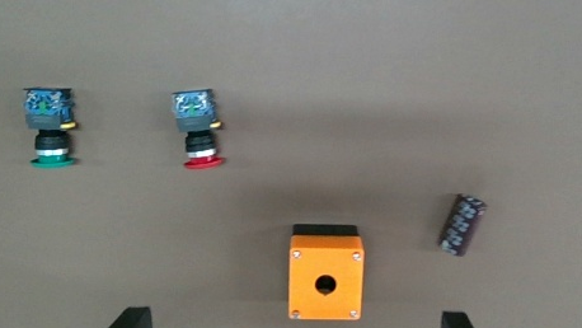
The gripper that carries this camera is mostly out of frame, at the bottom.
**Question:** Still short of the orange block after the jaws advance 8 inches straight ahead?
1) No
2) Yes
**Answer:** 2

